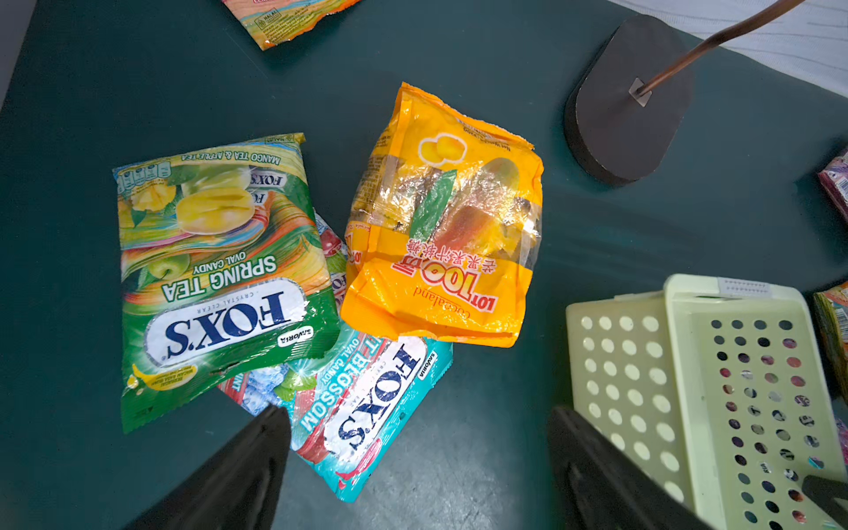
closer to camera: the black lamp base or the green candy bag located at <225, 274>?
The green candy bag is closer.
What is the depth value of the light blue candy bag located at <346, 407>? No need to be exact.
It's about 8 inches away.
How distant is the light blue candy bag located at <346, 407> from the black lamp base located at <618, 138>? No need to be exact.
Approximately 14 inches.
